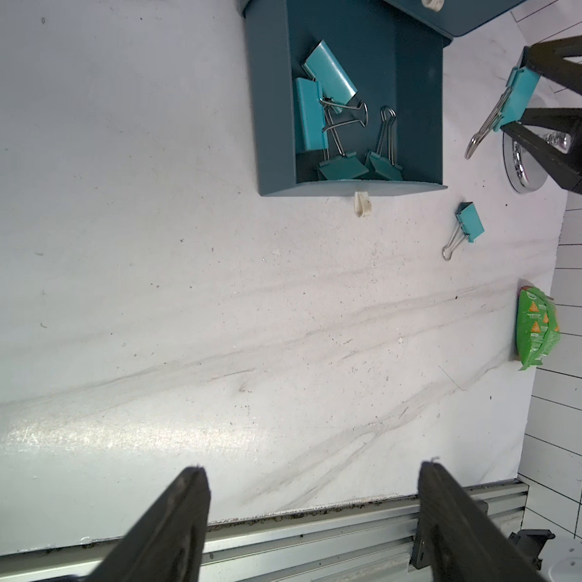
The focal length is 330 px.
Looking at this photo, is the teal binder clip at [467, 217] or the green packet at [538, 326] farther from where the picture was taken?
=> green packet
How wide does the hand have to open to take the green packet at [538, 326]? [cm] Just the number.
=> 8.4
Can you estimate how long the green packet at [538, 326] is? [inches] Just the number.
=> 5.3
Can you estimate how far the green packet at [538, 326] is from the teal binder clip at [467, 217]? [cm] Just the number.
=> 27.5
